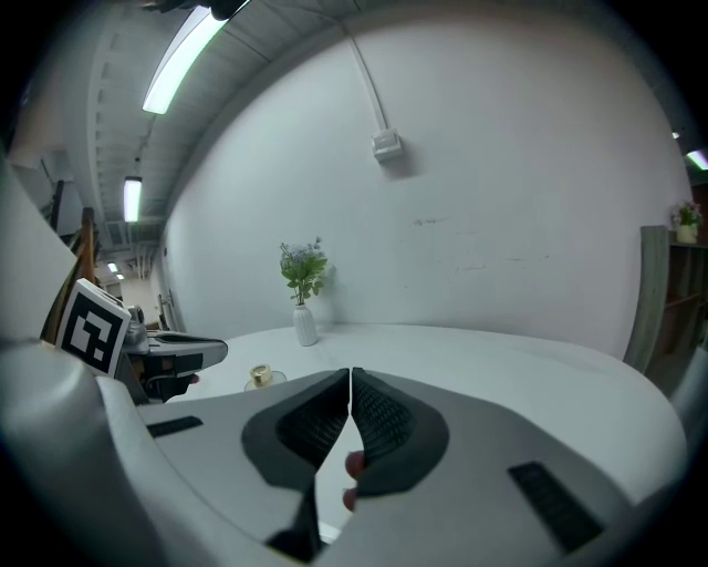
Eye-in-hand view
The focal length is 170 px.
In this image, the depth of the point at (349, 233) is roughly 53.4 cm.
Along the camera's viewing axis, the point at (378, 217) is 48.3 cm out.
From the lens, the point at (399, 270) is about 48.6 cm away.
The camera sees the point at (323, 163) at a depth of 52.3 cm.
The depth of the point at (324, 189) is 54.2 cm.
The estimated depth of the point at (346, 220) from the camera is 52.9 cm.
Going straight from the point at (324, 189) to the point at (349, 233) covers 18.9 cm.
